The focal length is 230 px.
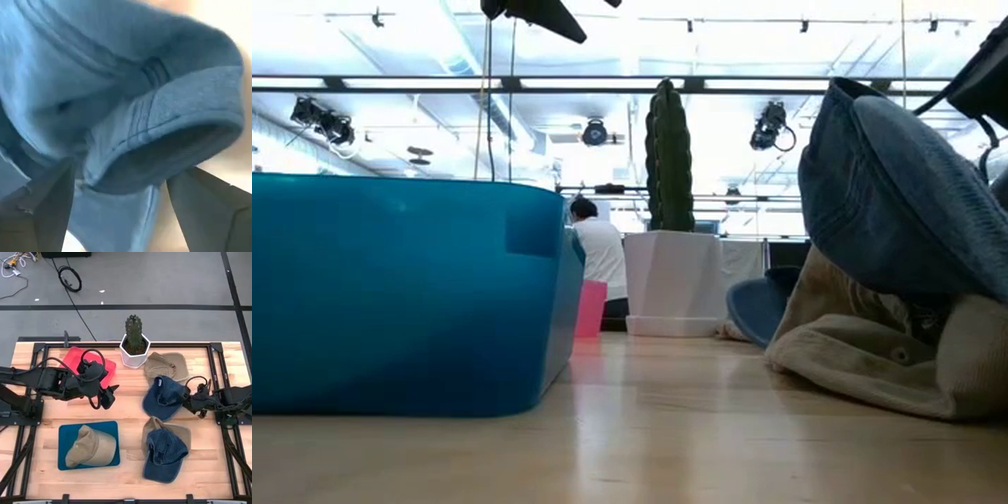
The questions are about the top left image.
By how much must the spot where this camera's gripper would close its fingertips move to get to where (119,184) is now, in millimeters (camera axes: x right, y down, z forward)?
(-2, 12, 9)

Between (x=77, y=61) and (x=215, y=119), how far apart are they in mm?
60

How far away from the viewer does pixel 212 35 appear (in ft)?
0.315

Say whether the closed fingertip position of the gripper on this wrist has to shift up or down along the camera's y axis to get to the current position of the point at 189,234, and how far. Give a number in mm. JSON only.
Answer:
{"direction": "down", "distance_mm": 21}

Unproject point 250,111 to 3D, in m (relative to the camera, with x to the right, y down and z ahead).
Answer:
(0.057, -0.007, 0.110)

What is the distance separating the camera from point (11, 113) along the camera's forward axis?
0.121 meters

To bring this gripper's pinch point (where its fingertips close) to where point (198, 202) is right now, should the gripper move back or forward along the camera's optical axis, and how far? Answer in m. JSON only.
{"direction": "back", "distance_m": 0.029}

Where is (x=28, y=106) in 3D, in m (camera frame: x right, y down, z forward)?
(-0.048, -0.010, 0.108)

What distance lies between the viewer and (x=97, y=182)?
120 millimetres

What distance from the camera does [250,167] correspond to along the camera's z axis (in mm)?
116

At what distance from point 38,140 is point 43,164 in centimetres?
4.5

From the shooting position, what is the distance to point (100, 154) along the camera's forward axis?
0.369ft

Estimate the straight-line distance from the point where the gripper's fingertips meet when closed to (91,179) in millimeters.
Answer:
23

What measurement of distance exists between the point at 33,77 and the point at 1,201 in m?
0.062

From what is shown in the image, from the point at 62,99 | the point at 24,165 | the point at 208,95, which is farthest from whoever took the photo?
the point at 24,165

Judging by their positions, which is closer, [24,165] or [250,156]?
[250,156]

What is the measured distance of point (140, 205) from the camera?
142mm

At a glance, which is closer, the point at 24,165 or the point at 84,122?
the point at 84,122

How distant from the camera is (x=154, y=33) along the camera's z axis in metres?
0.095

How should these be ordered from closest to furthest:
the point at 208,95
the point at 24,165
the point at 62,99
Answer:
the point at 208,95 < the point at 62,99 < the point at 24,165

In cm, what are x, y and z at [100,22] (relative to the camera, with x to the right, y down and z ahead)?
(-1.0, -4.2, 9.1)

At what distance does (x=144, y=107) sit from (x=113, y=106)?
2.2 centimetres

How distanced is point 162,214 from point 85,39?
12.1cm

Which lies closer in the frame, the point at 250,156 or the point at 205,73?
the point at 205,73

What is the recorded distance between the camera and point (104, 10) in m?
0.089

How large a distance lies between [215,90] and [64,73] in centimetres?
6.3

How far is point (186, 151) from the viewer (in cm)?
10.0
